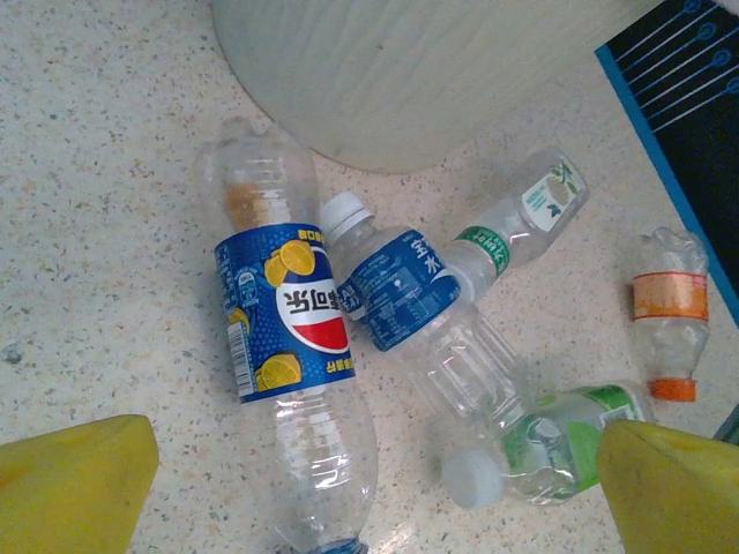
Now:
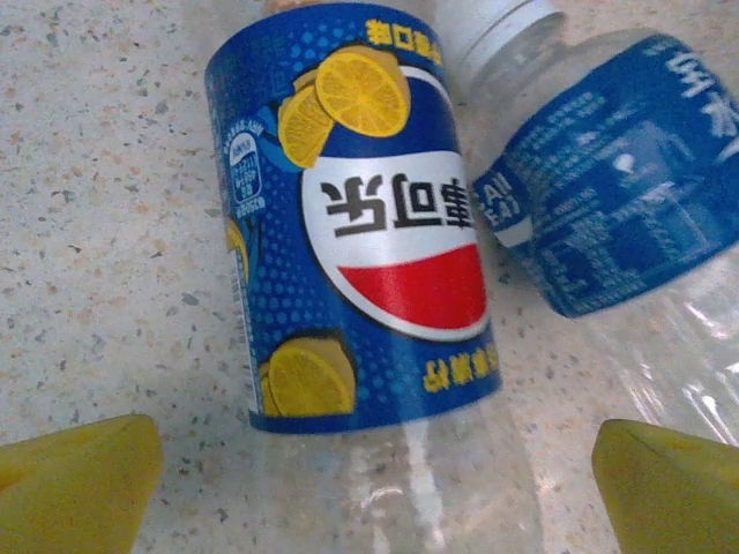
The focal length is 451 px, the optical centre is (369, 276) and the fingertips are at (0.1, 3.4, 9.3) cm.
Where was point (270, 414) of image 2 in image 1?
[261, 390]
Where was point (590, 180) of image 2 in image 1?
[385, 289]
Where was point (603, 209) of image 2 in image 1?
[391, 301]
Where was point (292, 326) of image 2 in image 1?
[273, 350]
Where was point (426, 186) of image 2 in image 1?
[323, 293]
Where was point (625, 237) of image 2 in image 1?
[400, 312]
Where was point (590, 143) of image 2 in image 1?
[385, 275]
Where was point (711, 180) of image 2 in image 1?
[428, 289]
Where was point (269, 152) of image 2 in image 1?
[260, 280]
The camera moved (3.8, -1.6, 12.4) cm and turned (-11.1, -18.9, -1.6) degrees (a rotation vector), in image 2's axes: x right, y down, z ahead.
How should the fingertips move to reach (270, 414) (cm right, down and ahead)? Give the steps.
Same point in image 1: (261, 390)
Lens distortion: small
Without the rotation = (261, 390) rotated by (11.1, 18.9, 1.6) degrees = (411, 297)
Shift in x = 411 - 270 = 141 px
Pixels from centre = 411 - 369 = 42 px
Depth = (focal length × move right - pixels from centre × move ahead) / shift = (451 × 3.8 - 42 × 12.4) / 141 = (1713.8 - 520.8) / 141 = 1193 / 141 = 8.5 cm
Right of the camera = (x - centre x) × depth / focal length = (270 - 369) × 8.5 / 451 = -1.9 cm
Down from the camera = (y - centre y) × depth / focal length = (414 - 276) × 8.5 / 451 = 2.6 cm
Offset = (right, down, depth) - fingertips = (-1.9, 2.6, 8.5) - (0.1, 3.4, 9.3) = (-2.0, -0.8, -0.8) cm
Between the fingers? maybe
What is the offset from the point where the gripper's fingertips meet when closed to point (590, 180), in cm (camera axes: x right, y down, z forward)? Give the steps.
Same point in image 1: (385, 289)
Lens distortion: small
Without the rotation = (385, 289) rotated by (11.1, 18.9, 1.6) degrees = (544, 201)
Shift in x = 544 - 590 = -46 px
Pixels from centre = 544 - 369 = 175 px
Depth = (focal length × move right - pixels from centre × move ahead) / shift = (451 × 3.8 - 175 × 12.4) / (-46) = (1713.8 - 2170) / (-46) = -456.2 / (-46) = 9.9 cm
Right of the camera = (x - centre x) × depth / focal length = (590 - 369) × 9.9 / 451 = 4.9 cm
Down from the camera = (y - centre y) × depth / focal length = (180 - 276) × 9.9 / 451 = -2.1 cm
Offset = (right, down, depth) - fingertips = (4.9, -2.1, 9.9) - (0.1, 3.4, 9.3) = (4.8, -5.5, 0.6) cm
Between the fingers? no
